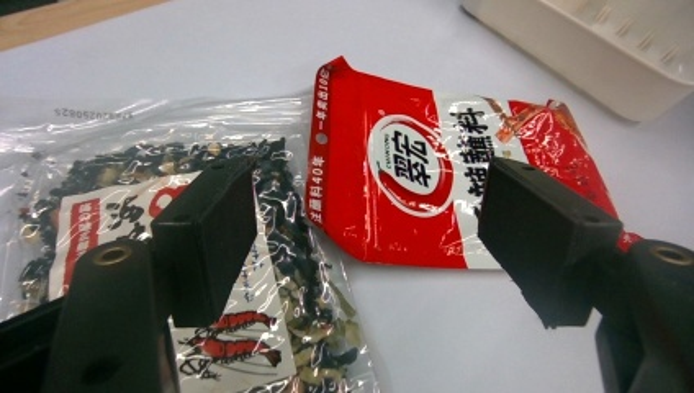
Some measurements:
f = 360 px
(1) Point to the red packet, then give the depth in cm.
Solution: [410, 172], 24.6 centimeters
